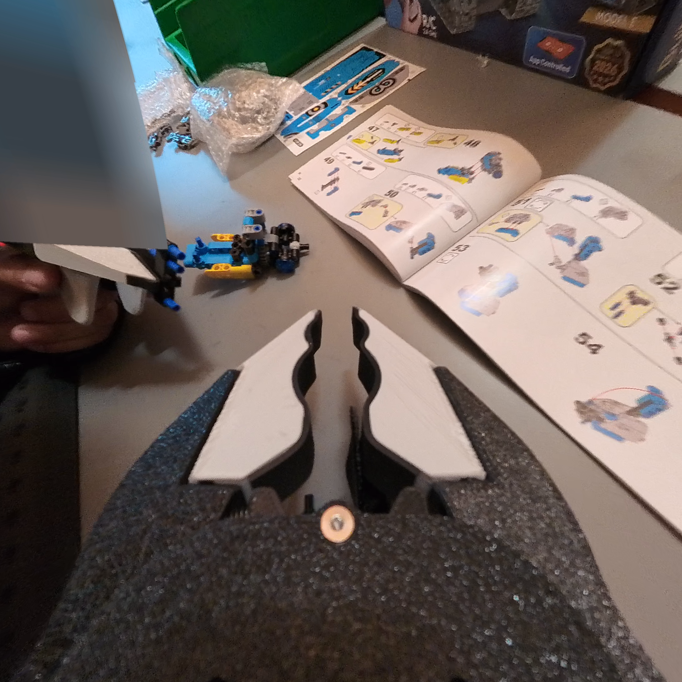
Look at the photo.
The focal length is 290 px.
Is it more than 80 cm from the camera to the green bin at x=265, y=33?

No.

At what distance from the camera does the open instruction booklet at x=498, y=265 appear? Roughly is fine.

It's roughly 18 cm from the lens.

Say how far the sticker sheet at x=351, y=92 is from the green bin at x=265, y=33. Roughly is fine.

Best guess: 13 cm.

What's farther from the viewpoint: the beam at x=168, y=275 or the dark product box at x=546, y=40?

It would be the dark product box.

How do pixel x=467, y=409 and the sticker sheet at x=351, y=92 compare, which is closer to the camera?

Pixel x=467, y=409 is the nearer one.

Which is the more distant of pixel x=636, y=20 and pixel x=622, y=268?

Pixel x=636, y=20 is the farther one.

